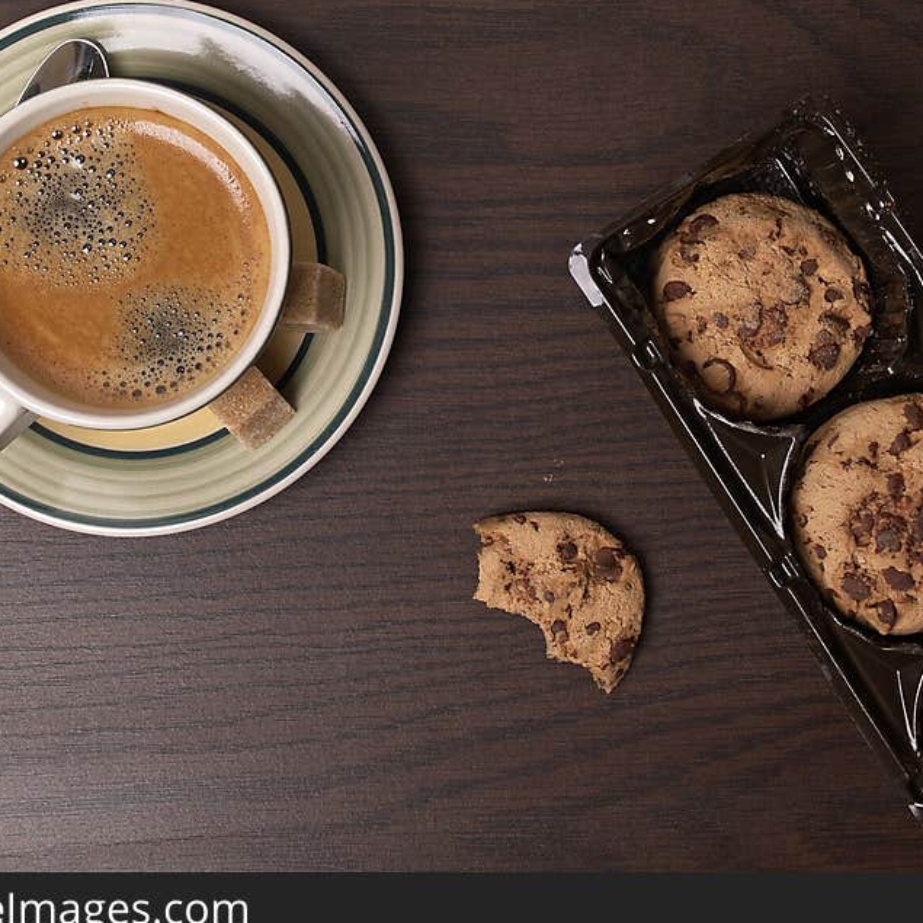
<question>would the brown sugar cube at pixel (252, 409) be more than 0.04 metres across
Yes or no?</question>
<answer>no</answer>
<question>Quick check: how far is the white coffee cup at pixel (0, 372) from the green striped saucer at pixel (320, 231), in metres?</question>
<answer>About 0.099 metres, straight-line.</answer>
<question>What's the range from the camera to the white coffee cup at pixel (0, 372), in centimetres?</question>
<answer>Maybe 42.9 centimetres.</answer>
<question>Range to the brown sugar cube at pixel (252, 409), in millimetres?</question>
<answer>About 458 millimetres from the camera.</answer>
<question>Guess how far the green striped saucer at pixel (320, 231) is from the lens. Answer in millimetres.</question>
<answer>Close to 474 millimetres.</answer>
